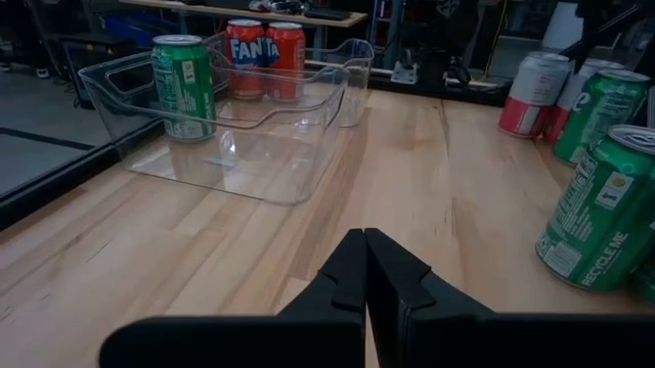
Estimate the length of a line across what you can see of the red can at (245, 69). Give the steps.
True span ≈ 12.6 cm
Endpoints: (245, 19), (245, 98)
Apparent span = 98 - 19 = 79 px
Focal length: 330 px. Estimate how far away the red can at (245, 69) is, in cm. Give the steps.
Depth = focal length × true span / apparent span = 330 × 12.6 / 79 = 52.6 cm
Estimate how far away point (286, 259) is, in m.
0.281
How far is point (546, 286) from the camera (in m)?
0.273
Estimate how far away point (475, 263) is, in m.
0.291
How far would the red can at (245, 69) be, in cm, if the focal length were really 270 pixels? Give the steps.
Depth = focal length × true span / apparent span = 270 × 12.6 / 79 = 43.1 cm
